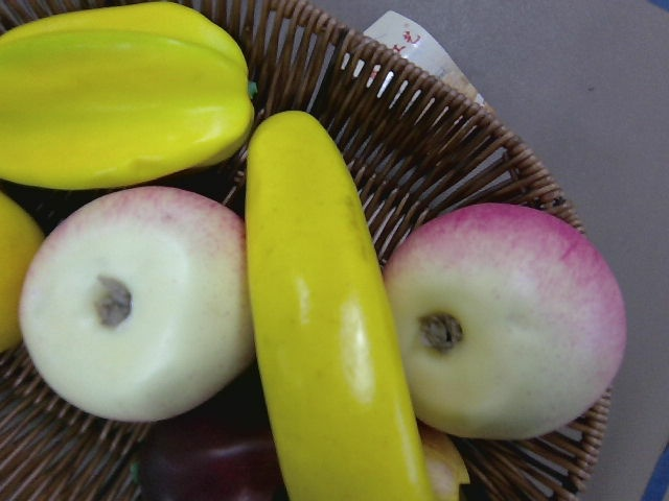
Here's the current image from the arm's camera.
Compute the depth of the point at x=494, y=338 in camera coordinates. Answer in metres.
0.136
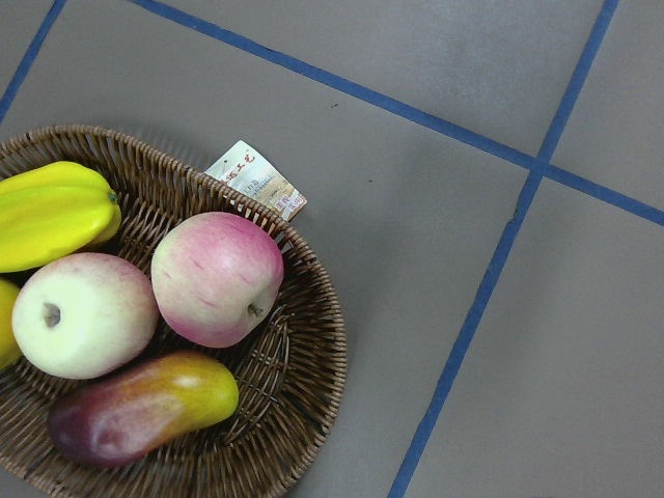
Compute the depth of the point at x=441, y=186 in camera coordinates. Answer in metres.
0.357
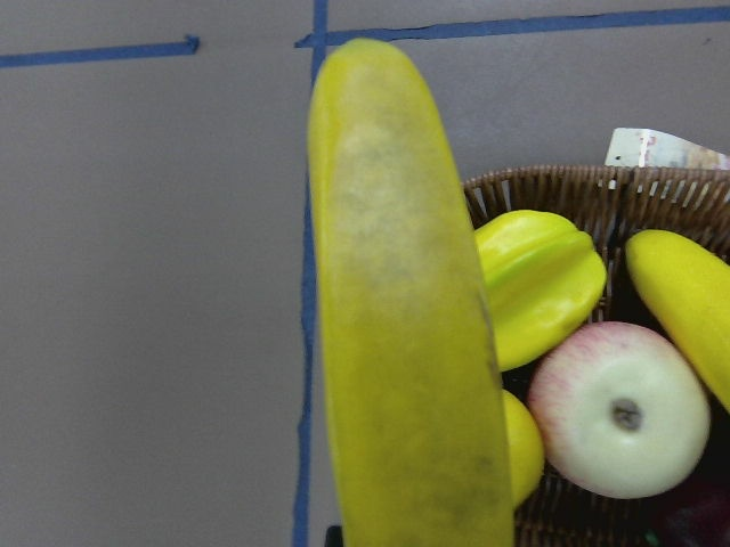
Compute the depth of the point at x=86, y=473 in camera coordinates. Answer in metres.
0.349
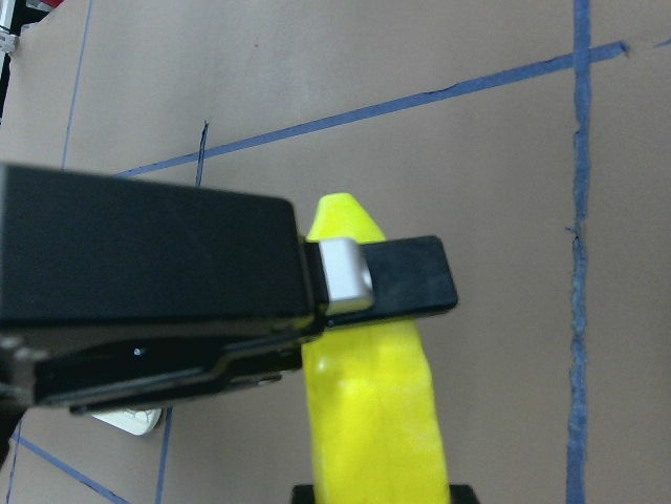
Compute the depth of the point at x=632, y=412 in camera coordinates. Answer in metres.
0.256
